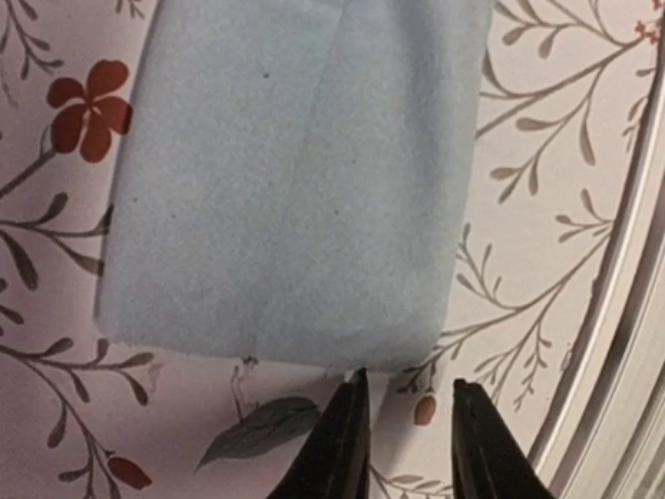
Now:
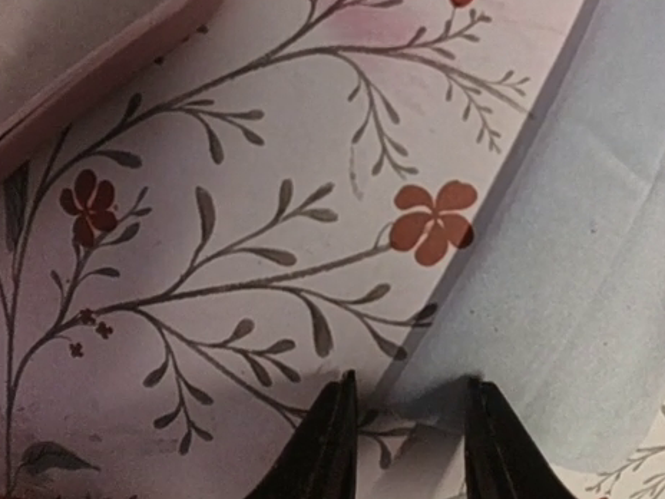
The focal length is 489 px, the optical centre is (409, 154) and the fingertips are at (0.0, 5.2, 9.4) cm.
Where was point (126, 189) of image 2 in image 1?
out of view
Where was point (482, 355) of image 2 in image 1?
[170, 250]
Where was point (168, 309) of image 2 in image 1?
out of view
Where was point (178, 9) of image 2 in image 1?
out of view
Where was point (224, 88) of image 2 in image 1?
out of view
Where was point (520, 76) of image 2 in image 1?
out of view
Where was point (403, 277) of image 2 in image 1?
[76, 181]
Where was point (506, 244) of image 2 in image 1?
[151, 112]
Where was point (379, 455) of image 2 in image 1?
[131, 390]
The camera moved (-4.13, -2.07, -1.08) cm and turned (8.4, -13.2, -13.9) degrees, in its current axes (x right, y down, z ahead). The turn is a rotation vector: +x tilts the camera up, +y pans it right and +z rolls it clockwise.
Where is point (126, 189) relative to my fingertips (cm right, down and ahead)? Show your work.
Match in image 1: out of view, so can't triangulate
Depth ≈ 9.0 cm
Right of the camera ≈ -5.9 cm
Down from the camera ≈ 0.7 cm
Offset = (right, down, depth) − fingertips = (-5.9, 0.7, 9.0) − (0.0, 5.2, 9.4) = (-5.9, -4.5, -0.4) cm
Between the fingers? no
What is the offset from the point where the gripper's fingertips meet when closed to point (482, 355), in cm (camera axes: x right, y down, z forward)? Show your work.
Match in image 1: (170, 250)
Lens distortion: too large to triangulate
Depth ≈ 9.8 cm
Right of the camera ≈ 1.5 cm
Down from the camera ≈ 4.3 cm
Offset = (right, down, depth) − fingertips = (1.5, 4.3, 9.8) − (0.0, 5.2, 9.4) = (1.5, -0.9, 0.4) cm
Between the fingers? maybe
